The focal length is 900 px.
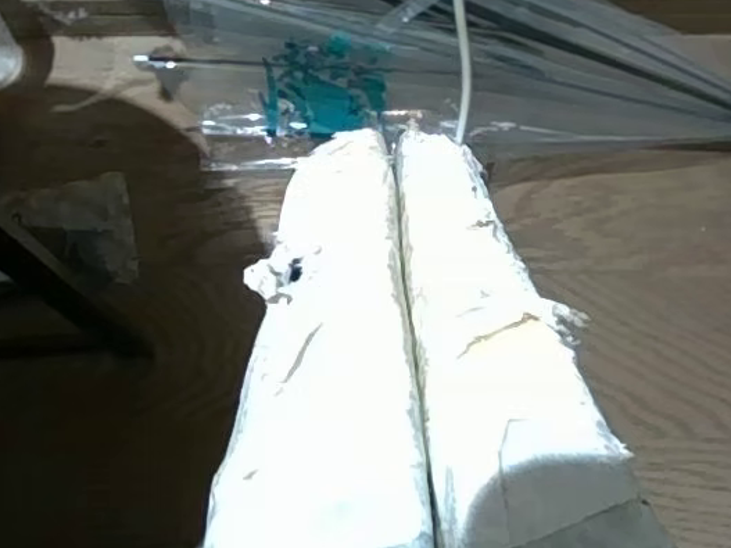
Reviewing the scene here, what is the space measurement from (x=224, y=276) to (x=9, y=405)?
0.672 feet

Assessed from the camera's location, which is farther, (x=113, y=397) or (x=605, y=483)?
(x=113, y=397)

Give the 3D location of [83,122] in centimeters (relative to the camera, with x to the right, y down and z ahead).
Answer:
(-26.2, -13.9, 80.6)

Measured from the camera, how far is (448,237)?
10.5 cm

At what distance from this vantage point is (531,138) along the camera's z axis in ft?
2.484

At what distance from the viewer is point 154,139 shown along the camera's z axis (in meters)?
0.798

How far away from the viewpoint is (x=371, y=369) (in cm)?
8.6

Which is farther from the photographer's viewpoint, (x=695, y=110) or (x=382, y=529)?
(x=695, y=110)

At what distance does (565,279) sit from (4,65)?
21.87 inches

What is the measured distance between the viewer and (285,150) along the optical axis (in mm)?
787

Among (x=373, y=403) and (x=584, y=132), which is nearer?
(x=373, y=403)

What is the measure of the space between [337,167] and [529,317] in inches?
1.32

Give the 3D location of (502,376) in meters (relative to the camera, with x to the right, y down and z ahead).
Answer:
(0.013, 0.010, 0.086)

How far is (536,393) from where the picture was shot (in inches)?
3.32

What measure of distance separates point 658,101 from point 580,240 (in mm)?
132

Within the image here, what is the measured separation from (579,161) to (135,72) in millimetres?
415

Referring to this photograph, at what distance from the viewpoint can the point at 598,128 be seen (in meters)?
0.761

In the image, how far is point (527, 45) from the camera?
69.9 centimetres

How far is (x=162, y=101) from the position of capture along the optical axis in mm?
810

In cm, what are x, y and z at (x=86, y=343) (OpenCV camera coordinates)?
(-22.8, 5.7, 72.0)

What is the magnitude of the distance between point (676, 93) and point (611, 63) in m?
0.068
